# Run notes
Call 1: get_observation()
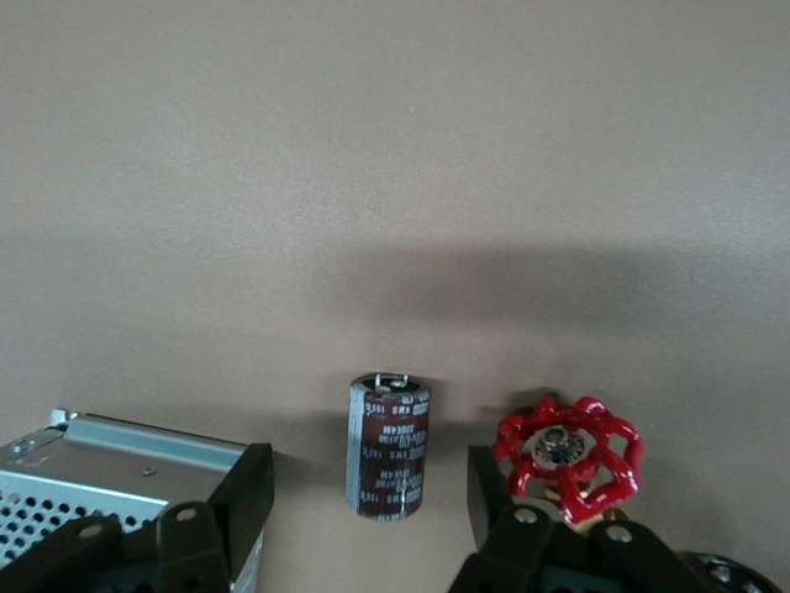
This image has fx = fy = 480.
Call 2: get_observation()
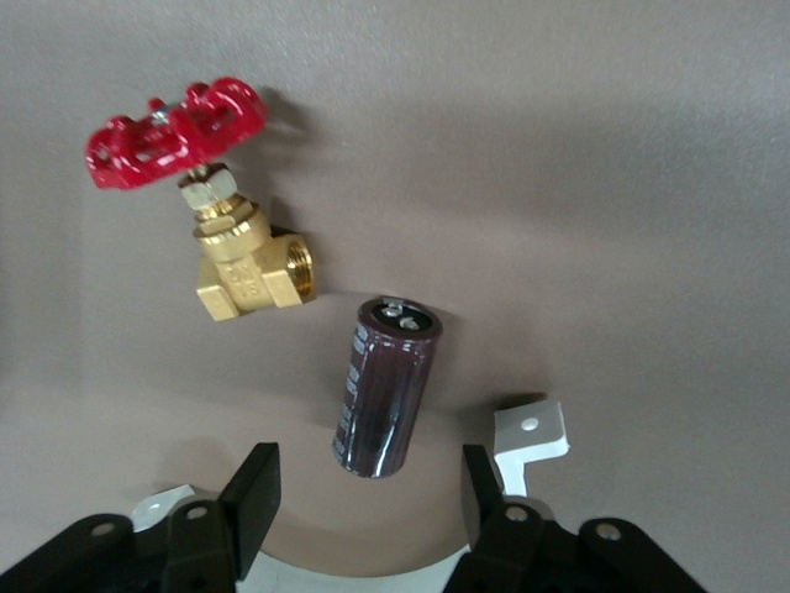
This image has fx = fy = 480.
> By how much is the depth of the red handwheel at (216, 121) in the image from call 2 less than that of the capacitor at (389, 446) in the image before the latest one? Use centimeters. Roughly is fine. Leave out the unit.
4
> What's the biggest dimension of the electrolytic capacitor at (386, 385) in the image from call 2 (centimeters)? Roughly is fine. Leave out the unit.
7
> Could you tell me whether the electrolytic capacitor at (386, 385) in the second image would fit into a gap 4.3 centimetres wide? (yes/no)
yes
